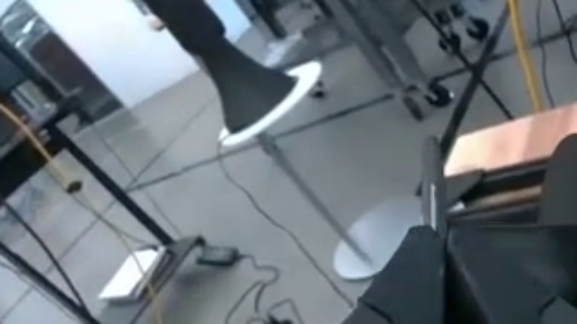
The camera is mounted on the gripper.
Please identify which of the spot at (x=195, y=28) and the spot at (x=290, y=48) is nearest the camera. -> The spot at (x=195, y=28)
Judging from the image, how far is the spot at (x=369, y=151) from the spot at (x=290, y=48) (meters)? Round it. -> About 1.0 metres
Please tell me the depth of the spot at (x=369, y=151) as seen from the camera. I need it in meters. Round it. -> About 2.7 metres
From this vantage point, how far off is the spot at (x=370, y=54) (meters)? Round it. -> About 2.6 metres
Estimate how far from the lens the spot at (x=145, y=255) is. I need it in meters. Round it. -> About 2.9 metres
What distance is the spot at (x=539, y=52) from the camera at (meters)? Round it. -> About 2.4 metres
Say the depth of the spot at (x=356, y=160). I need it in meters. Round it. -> About 2.7 metres
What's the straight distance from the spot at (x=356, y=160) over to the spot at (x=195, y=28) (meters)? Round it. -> About 1.2 metres
